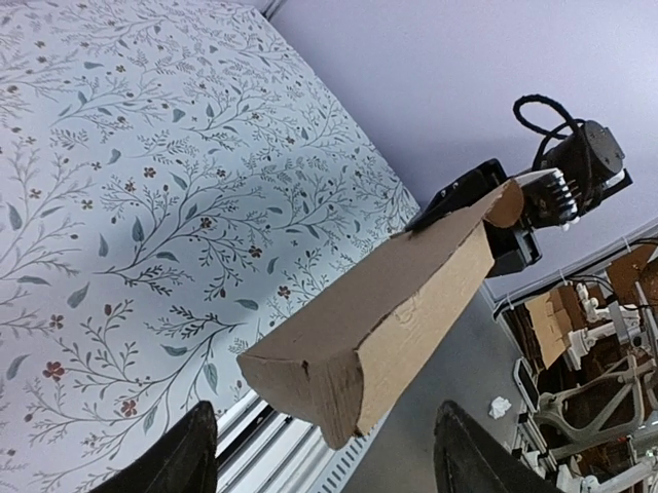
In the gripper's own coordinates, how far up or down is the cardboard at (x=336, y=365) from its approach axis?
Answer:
0.03 m down
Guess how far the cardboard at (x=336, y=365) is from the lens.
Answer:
0.15 m
